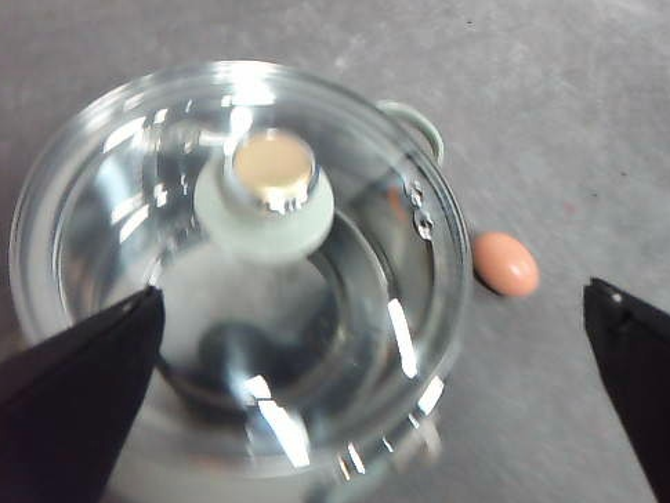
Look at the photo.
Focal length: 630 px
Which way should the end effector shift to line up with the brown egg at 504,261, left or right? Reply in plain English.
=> Horizontally, the brown egg at 504,261 is offset from the gripper to the right.
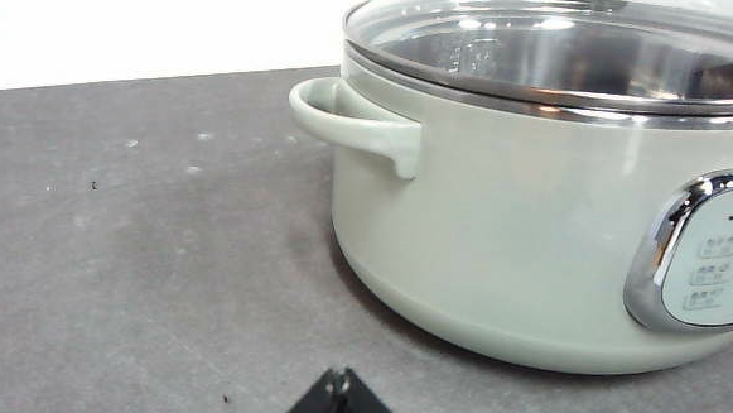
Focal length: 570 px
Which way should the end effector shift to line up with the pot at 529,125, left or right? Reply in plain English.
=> Horizontally, the pot at 529,125 is offset from the gripper to the right.
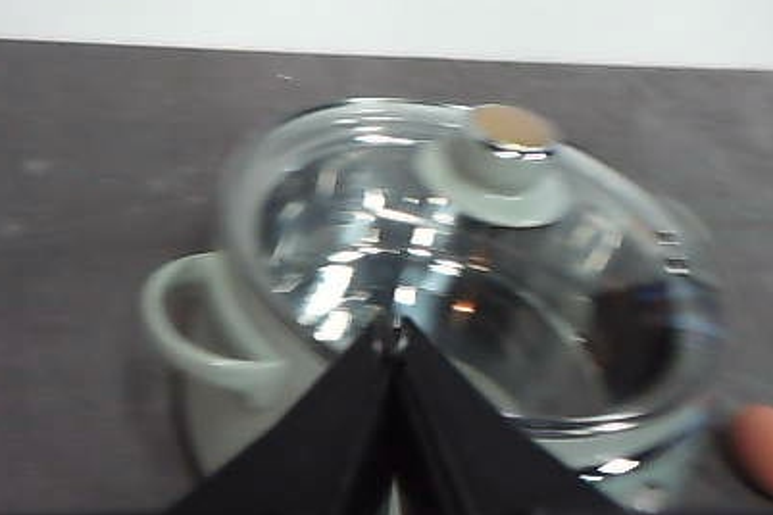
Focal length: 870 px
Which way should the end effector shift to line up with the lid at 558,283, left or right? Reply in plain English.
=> Horizontally, the lid at 558,283 is offset from the gripper to the right.
